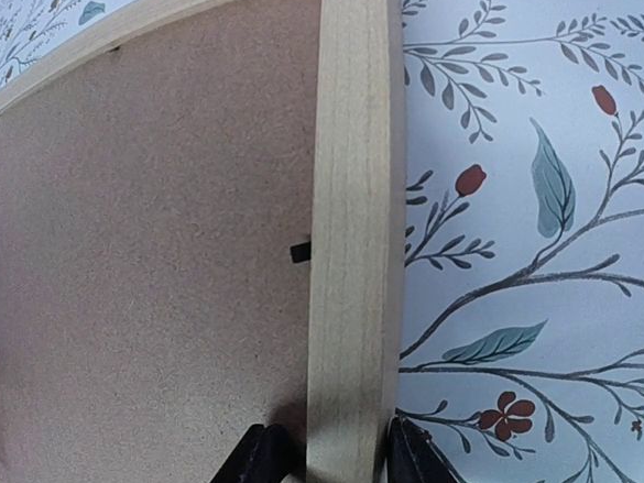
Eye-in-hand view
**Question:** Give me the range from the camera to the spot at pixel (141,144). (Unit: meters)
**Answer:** The camera is 0.118 m from the spot at pixel (141,144).

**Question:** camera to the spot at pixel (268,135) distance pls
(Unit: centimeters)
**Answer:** I'd estimate 10.2 cm.

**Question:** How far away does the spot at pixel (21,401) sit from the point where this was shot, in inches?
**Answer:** Maybe 6.1 in.

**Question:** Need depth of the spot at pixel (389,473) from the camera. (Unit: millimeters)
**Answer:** I'd say 87 mm.

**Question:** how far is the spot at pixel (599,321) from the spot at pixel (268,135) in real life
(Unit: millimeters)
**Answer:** 107 mm

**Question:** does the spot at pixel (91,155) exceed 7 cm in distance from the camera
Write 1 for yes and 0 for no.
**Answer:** 1

